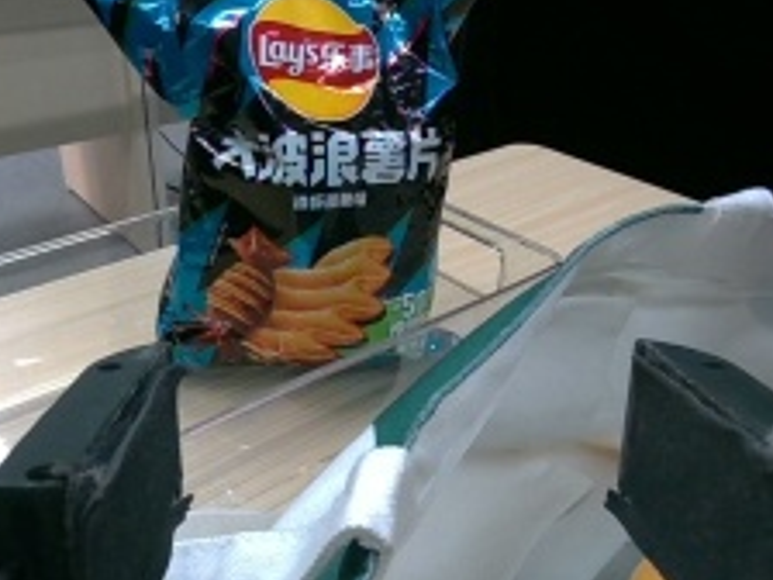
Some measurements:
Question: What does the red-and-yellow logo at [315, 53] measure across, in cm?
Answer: My estimate is 5.7 cm.

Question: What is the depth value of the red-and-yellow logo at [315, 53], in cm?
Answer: The red-and-yellow logo at [315, 53] sits about 31.1 cm away.

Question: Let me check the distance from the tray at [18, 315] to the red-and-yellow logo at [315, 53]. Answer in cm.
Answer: roughly 23.6 cm

